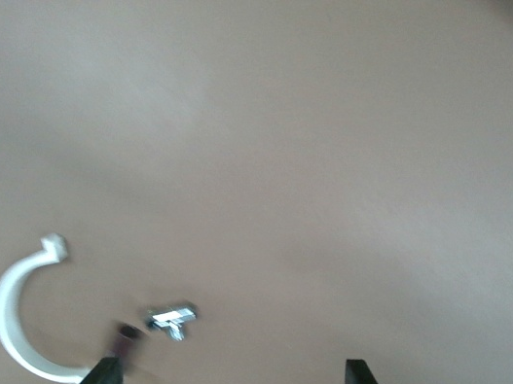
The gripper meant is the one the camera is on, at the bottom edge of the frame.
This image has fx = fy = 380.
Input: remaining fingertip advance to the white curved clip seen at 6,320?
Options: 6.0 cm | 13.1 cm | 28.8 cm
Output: 28.8 cm
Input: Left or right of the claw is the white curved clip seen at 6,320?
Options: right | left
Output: left
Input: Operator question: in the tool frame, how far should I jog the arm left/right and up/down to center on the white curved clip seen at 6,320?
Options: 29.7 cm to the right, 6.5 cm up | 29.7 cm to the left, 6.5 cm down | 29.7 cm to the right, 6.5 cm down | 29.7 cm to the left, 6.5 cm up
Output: 29.7 cm to the left, 6.5 cm down
